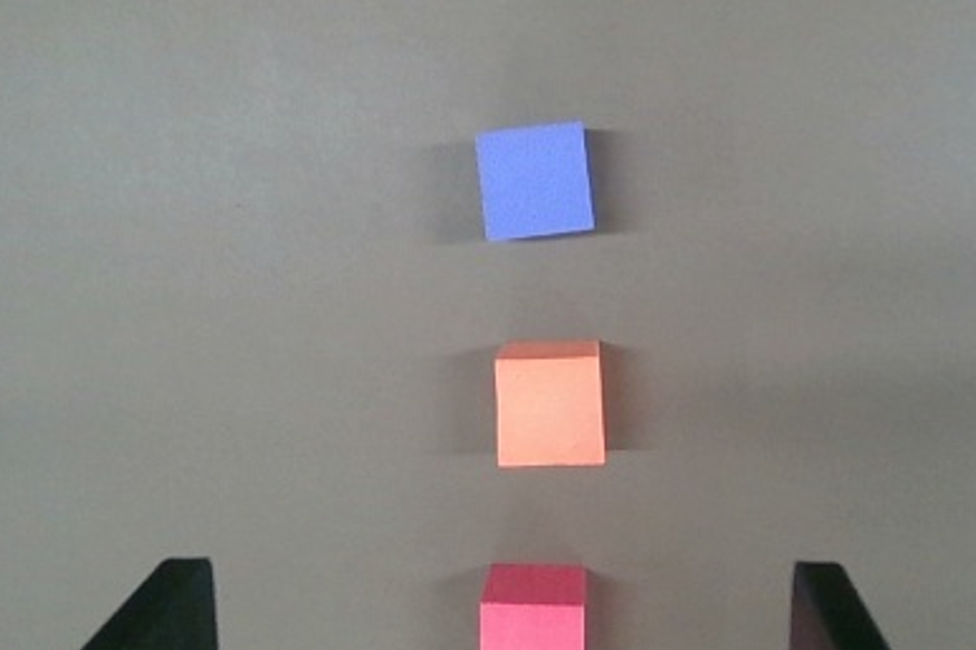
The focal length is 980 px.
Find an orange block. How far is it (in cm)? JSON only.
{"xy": [547, 383], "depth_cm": 55.1}
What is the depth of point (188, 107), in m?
0.606
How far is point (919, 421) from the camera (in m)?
0.610
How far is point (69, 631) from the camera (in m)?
0.631
